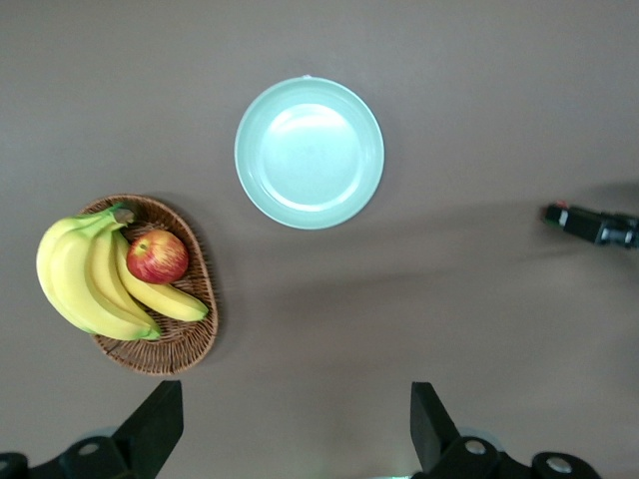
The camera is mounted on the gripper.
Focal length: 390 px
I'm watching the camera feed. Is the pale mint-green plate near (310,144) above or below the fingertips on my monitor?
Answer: above
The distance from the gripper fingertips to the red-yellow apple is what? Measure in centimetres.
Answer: approx. 40.5 centimetres
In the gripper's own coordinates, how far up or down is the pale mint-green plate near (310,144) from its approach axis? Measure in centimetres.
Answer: up: 16.5 centimetres
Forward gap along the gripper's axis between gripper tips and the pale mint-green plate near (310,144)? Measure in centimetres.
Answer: approx. 37.7 centimetres
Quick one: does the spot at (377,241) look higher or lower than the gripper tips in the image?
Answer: higher
